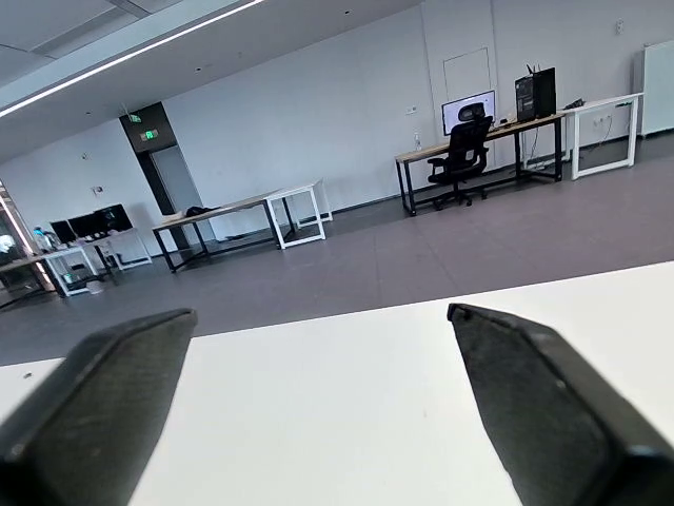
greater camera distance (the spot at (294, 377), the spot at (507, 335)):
spot at (294, 377)
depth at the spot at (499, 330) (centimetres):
7.6
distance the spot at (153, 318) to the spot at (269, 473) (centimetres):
26.1
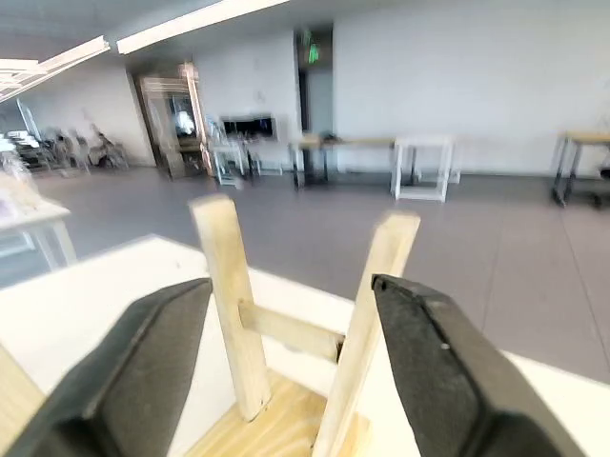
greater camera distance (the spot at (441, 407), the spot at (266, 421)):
spot at (266, 421)
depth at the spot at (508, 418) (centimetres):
5.0
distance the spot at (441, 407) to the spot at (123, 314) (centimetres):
7.6
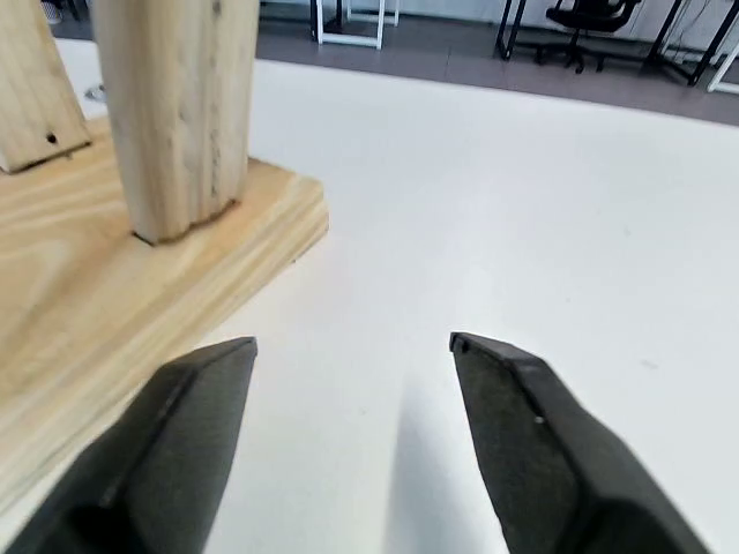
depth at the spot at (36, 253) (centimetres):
14.4
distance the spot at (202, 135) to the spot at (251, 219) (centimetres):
3.9
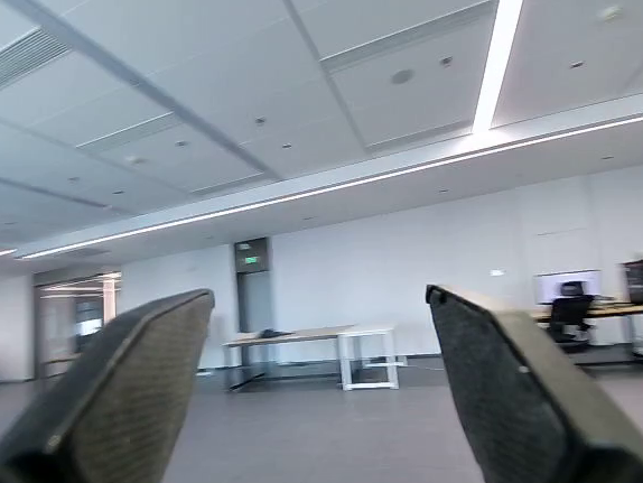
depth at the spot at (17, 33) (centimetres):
171.4
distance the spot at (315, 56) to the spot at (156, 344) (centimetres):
229.7
